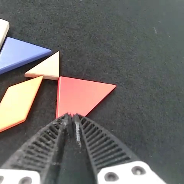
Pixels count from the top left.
> Work out how far the large blue triangle seen at (17, 55) is from the surface at (77, 72). Reply in plain English.
The distance of the large blue triangle seen at (17, 55) from the surface at (77, 72) is about 6 centimeters.
> Can you tell me whether the large blue triangle seen at (17, 55) or the surface at (50, 11) is closer to the camera? Reply in plain English.
The nearer to the camera, of the large blue triangle seen at (17, 55) and the surface at (50, 11), is the large blue triangle seen at (17, 55).
> Tell me how far it is between the surface at (75, 58) and the surface at (92, 160). Reply in plain English.
The distance separating the surface at (75, 58) and the surface at (92, 160) is roughly 14 centimeters.
> How far does the surface at (175, 46) lie from the point of view of this shot? Reply in plain English.
From the lens, the surface at (175, 46) is about 28 centimeters away.
> What's the camera depth reading for the surface at (51, 162)? Reply in plain English.
The distance between the lens and the surface at (51, 162) is 9 centimeters.
> Find which of the surface at (77, 72) and the surface at (92, 160) lies farther from the camera. Reply in plain English.
Looking at the surface at (77, 72) and the surface at (92, 160), the one further back is the surface at (77, 72).
> Can you tell how far the surface at (75, 58) is from the camera? Reply in plain English.
The camera is separated from the surface at (75, 58) by 20 centimeters.
> From the camera, how far is the surface at (7, 34)? Reply in plain English.
The z-distance from the camera to the surface at (7, 34) is 18 centimeters.
